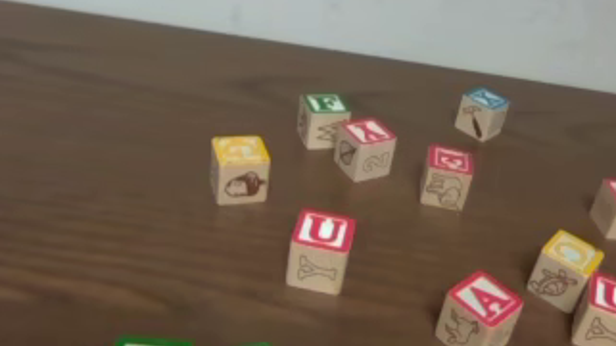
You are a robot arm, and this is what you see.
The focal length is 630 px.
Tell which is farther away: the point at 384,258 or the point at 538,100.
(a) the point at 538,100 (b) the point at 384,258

a

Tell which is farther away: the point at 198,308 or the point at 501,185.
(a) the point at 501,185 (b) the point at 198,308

a

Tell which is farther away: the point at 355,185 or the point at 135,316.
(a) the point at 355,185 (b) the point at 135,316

a

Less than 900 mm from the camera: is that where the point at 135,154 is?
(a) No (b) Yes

b

